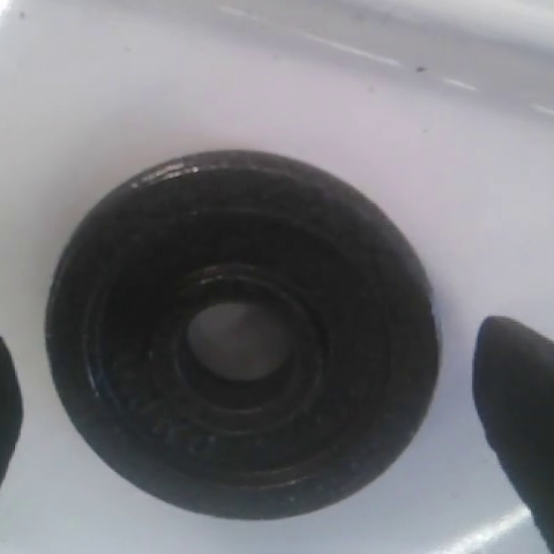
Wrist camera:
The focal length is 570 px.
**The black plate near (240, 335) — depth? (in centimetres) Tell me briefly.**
The black plate near (240, 335) sits 13.8 cm from the camera.

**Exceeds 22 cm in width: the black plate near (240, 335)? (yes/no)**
no

